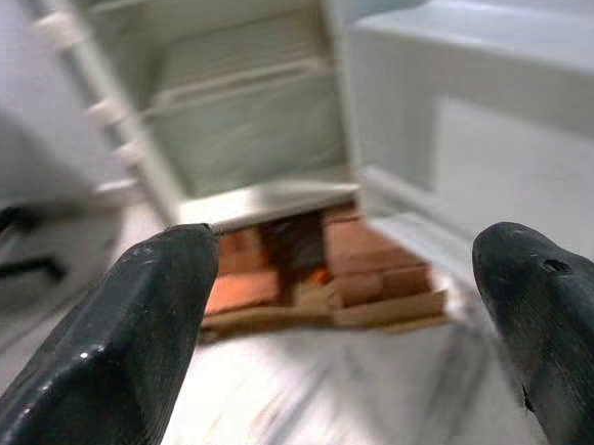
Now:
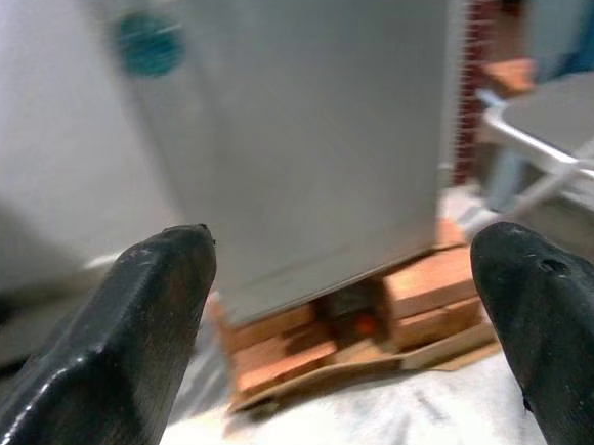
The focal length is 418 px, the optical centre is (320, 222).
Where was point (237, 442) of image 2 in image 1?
hidden
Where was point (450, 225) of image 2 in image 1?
hidden
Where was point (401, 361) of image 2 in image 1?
[342, 315]
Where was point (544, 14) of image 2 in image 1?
out of view
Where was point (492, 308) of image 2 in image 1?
on the gripper
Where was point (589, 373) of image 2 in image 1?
on the gripper
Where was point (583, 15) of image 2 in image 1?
out of view
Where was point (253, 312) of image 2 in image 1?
hidden
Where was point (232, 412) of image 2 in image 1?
hidden
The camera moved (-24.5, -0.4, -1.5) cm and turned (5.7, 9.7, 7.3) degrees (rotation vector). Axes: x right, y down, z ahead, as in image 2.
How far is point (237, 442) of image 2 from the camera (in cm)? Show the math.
Same point in image 1: hidden, so can't triangulate
Depth by eye: about 83.6 cm
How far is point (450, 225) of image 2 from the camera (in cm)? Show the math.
Same point in image 1: hidden, so can't triangulate
Depth by eye: about 93.5 cm
